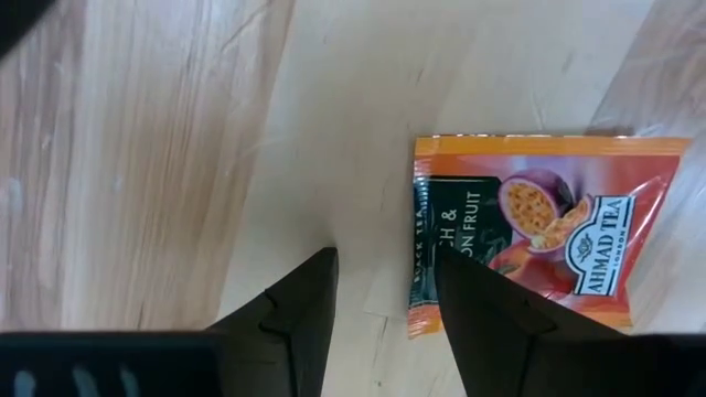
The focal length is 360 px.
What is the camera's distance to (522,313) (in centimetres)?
6.5

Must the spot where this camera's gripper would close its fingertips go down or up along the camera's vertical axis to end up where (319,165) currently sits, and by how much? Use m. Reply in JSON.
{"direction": "up", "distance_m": 0.029}

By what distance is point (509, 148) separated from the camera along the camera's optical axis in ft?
0.306

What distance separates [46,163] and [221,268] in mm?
49

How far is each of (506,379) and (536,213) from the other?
50 millimetres

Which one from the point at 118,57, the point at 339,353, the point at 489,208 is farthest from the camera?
the point at 339,353

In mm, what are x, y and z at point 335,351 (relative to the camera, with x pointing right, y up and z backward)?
(-7, -50, -120)

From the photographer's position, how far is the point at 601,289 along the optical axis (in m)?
0.111

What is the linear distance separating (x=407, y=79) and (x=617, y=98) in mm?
59

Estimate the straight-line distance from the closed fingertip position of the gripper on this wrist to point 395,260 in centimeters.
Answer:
0.4

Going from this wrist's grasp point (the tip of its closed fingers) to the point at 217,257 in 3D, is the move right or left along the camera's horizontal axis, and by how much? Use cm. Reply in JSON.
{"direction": "left", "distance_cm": 4.9}

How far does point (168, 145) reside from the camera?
0.087 metres

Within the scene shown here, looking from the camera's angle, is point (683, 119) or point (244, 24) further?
point (683, 119)

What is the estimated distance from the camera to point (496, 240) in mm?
102

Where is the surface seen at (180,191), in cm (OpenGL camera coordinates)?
(-4.5, 0.3, -9.2)

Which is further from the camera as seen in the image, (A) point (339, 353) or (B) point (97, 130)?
(A) point (339, 353)

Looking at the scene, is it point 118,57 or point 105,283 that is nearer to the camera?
point 118,57

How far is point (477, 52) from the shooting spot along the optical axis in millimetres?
88

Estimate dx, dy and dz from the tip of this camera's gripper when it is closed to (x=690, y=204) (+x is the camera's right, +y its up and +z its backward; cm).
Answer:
(9.6, 1.8, -0.2)

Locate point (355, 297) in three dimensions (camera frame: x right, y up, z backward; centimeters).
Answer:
(0.0, -2.9, -11.1)

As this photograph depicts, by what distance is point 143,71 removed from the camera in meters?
0.080

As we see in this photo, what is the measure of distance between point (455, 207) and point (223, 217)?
0.063 m

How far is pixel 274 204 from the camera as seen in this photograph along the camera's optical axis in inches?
3.80

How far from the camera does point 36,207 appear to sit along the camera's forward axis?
0.290 feet

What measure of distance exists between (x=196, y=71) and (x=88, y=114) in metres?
0.027

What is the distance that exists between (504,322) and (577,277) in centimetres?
5.8

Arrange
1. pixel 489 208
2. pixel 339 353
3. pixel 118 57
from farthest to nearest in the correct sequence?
1. pixel 339 353
2. pixel 489 208
3. pixel 118 57
